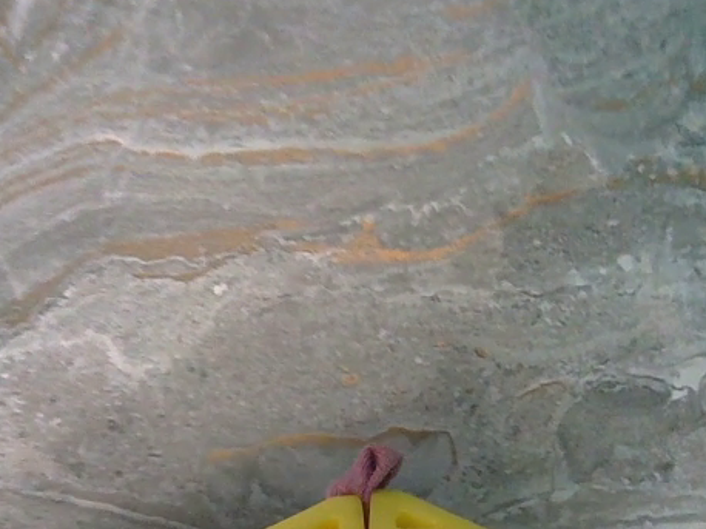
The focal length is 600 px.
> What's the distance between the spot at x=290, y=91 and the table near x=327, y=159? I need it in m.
0.019 m.
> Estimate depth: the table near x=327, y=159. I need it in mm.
147 mm.
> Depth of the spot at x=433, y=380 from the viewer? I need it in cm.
14.0 cm.
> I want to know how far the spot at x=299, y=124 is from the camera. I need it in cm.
14.9 cm.
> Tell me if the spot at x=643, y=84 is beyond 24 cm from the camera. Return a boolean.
False
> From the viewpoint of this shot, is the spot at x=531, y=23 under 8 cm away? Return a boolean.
False
